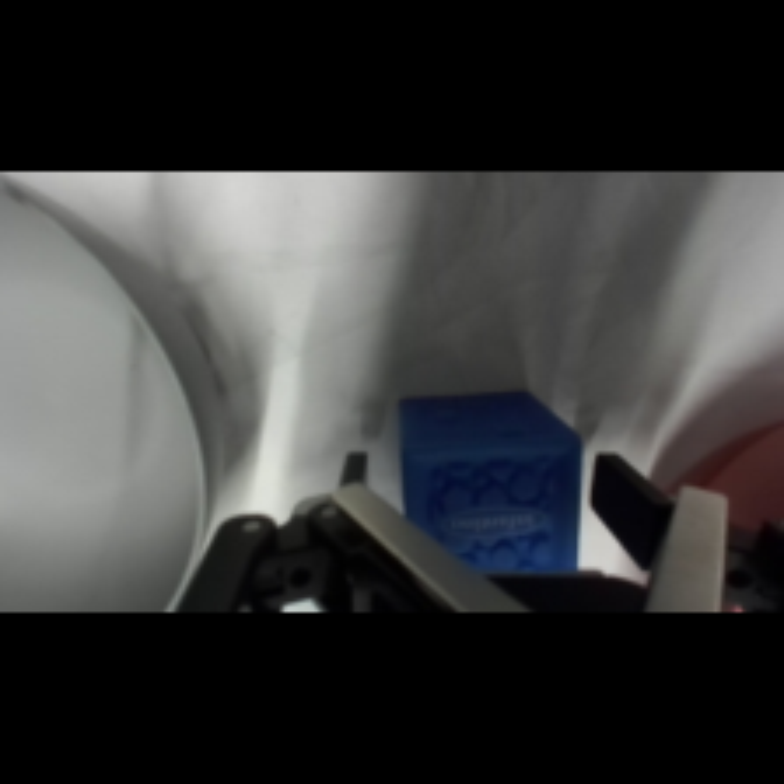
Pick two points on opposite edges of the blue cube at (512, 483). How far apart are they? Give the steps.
Physical size: about 5.5 cm
Endpoints: (404, 483), (579, 483)
Apparent size = 579 - 404 = 175 px
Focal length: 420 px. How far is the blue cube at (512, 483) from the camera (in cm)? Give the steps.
Distance = focal length * physical size / apparent size = 420 * 5.5 / 175 = 13.2 cm
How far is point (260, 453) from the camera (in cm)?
18.1
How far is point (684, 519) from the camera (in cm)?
9.7
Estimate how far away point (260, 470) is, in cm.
18.3
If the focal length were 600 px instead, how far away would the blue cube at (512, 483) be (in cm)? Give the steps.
Distance = focal length * physical size / apparent size = 600 * 5.5 / 175 = 18.9 cm
